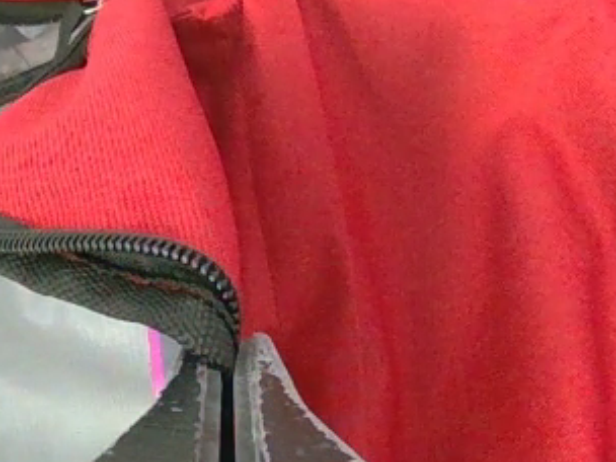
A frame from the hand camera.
distance from camera to the spot at (31, 339)?
(a) 8.3 in
(b) 14.1 in
-> b
From this vantage point, how far off is the spot at (578, 177)?
(a) 68.5 in
(b) 12.7 in
(c) 22.3 in
(d) 39.1 in
-> b
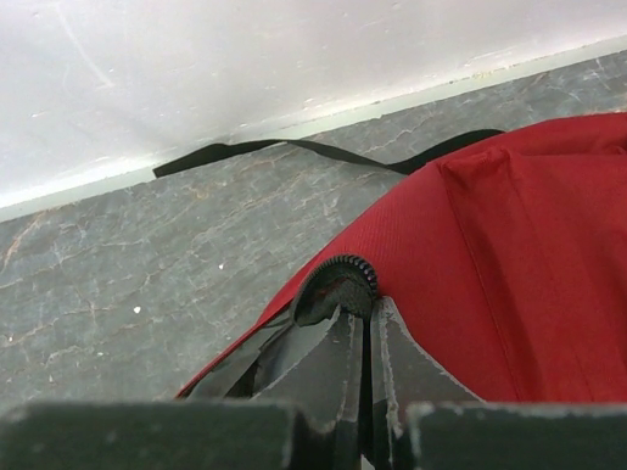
distance from camera to the spot at (449, 80)?
(a) 20.2 in
(b) 10.0 in
(c) 41.0 in
(d) 4.9 in
-> a
From this vantage point, how far off is the spot at (4, 135)?
(a) 13.4 in
(b) 39.9 in
(c) 7.8 in
(d) 23.1 in
-> d
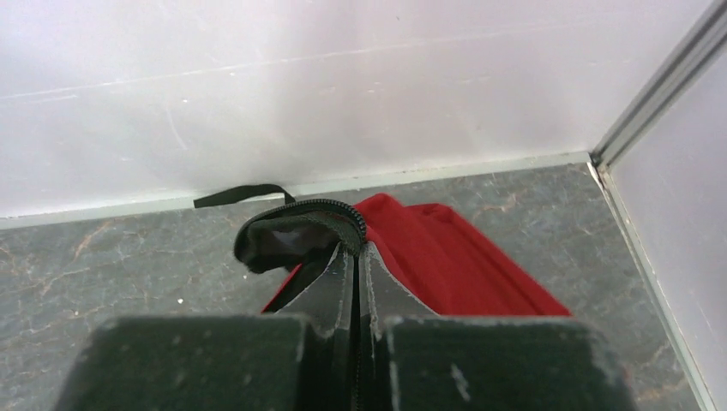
distance from camera to the spot at (195, 56)?
(a) 30.3 in
(b) 7.7 in
(c) 15.2 in
(d) 3.9 in
-> c
From this vantage point, how far off is the spot at (70, 226)?
(a) 16.4 in
(b) 23.9 in
-> b
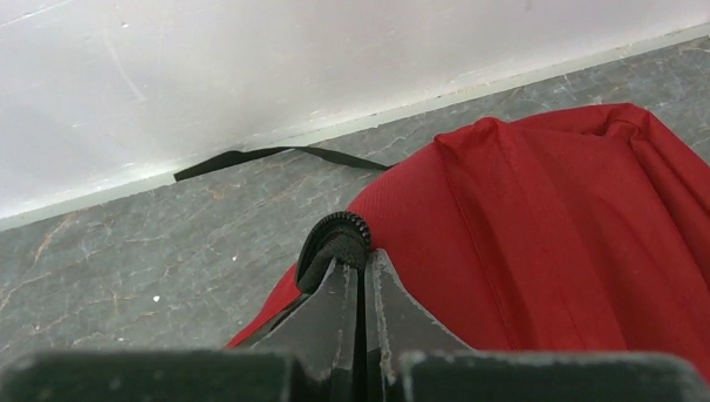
distance from camera to the spot at (232, 272)?
(a) 10.5 in
(b) 21.5 in
-> b
From this vantage point, how far off is the spot at (355, 192)?
(a) 21.5 in
(b) 15.1 in
-> a
